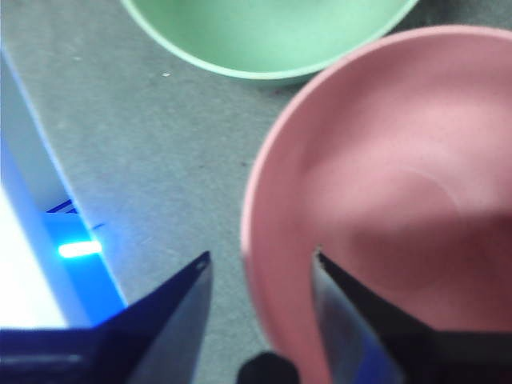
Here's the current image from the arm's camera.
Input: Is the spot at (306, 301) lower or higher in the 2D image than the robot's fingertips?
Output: Lower.
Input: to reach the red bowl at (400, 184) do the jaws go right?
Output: Yes.
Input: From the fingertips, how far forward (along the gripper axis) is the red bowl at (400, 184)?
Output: 72 mm.
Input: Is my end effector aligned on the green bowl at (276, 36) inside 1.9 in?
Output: No.
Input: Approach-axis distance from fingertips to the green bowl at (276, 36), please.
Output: 111 mm.
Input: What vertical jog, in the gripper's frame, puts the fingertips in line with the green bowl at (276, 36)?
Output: 80 mm up.
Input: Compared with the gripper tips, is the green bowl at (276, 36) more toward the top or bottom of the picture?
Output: Top.
